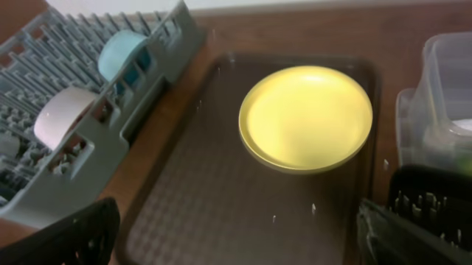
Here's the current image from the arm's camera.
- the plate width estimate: 7 inches
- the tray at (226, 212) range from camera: 12 inches
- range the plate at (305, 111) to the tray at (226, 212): 7 inches
